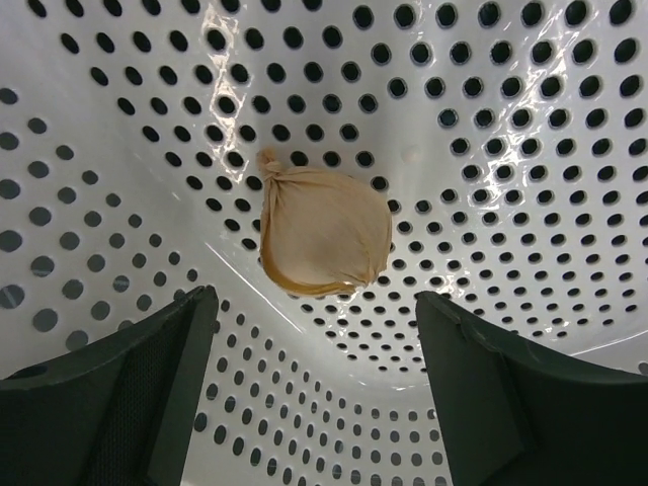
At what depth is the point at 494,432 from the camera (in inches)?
3.11

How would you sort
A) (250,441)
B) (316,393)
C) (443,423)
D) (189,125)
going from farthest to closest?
(316,393) → (250,441) → (189,125) → (443,423)

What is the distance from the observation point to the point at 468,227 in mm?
162

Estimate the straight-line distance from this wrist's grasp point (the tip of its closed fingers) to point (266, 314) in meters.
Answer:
0.058

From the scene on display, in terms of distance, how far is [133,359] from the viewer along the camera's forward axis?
0.080 meters

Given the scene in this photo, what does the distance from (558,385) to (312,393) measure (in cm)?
17.6

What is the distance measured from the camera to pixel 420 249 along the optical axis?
0.173m

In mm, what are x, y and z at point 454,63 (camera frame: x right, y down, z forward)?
(40, -56, 122)

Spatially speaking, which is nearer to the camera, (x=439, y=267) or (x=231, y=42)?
(x=231, y=42)

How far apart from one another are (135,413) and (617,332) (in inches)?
8.60

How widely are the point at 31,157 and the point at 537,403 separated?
0.154 metres

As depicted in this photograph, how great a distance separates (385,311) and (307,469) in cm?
8.8

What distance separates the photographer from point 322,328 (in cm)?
21.1

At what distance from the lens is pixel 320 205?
129mm

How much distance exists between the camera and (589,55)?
0.120 metres

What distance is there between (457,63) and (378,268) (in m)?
0.070

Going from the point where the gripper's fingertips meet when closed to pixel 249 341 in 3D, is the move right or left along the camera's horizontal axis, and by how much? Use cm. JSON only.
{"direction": "left", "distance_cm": 3.3}

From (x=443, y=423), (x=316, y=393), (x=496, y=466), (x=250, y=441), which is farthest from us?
(x=316, y=393)

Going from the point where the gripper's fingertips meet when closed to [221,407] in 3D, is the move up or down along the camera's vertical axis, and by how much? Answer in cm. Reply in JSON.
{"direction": "down", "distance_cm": 5.0}

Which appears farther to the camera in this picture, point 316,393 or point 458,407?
point 316,393

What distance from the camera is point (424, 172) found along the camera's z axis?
14.7 centimetres

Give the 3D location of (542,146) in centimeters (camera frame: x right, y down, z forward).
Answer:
(7.6, -3.4, 13.7)

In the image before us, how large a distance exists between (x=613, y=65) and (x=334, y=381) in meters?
0.193

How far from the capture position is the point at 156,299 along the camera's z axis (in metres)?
0.154

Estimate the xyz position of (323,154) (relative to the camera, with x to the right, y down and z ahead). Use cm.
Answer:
(-0.1, -3.3, 14.5)

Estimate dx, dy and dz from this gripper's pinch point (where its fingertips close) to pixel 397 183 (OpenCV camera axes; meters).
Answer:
(0.031, -0.042, 0.002)

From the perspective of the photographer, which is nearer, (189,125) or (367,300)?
(189,125)
